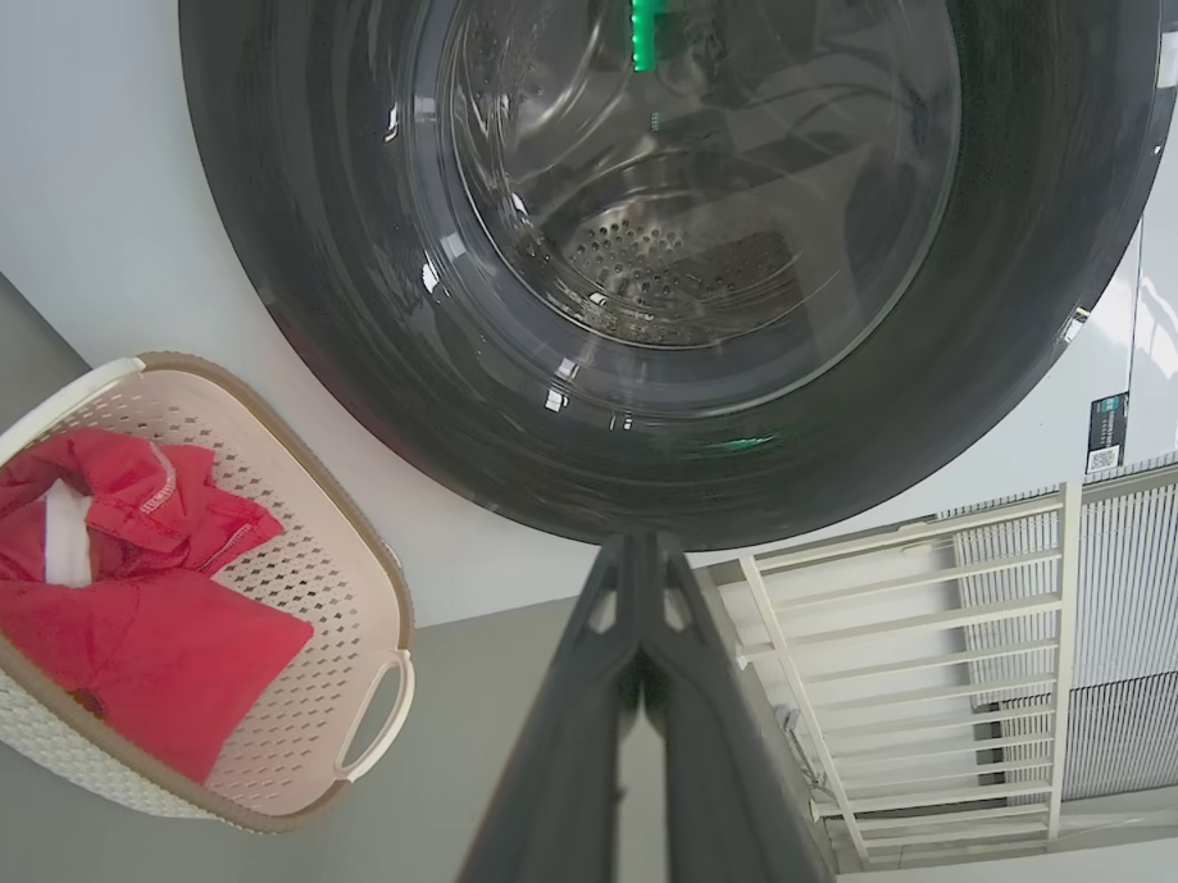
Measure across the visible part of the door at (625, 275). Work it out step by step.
Physical span ≈ 48.0 cm
Edges: (248, 275), (1109, 275)
Span in the image = 1109 - 248 = 861 px
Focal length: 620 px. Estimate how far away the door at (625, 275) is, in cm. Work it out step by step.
Depth = focal length × physical span / span in the image = 620 × 48.0 / 861 = 34.6 cm
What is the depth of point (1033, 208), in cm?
31.7
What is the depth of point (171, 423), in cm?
41.9
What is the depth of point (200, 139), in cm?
33.8
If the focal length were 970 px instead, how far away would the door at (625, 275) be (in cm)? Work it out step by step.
Depth = focal length × physical span / span in the image = 970 × 48.0 / 861 = 54.1 cm
